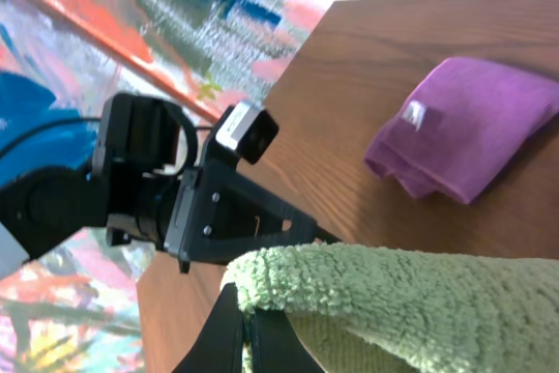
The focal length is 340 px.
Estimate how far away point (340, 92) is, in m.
0.545
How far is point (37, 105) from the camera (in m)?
0.829
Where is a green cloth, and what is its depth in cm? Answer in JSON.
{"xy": [393, 310], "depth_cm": 9.7}
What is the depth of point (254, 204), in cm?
20.4
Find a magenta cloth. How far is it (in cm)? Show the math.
Location: (490, 102)
Edge pixels: (425, 79), (506, 162)
Span in pixels = √((506 - 425)² + (162 - 79)²) = 116 px
True span ≈ 11.3 cm
Distance from the camera = focal length × true span / span in pixels = 340 × 11.3 / 116 = 33.1 cm
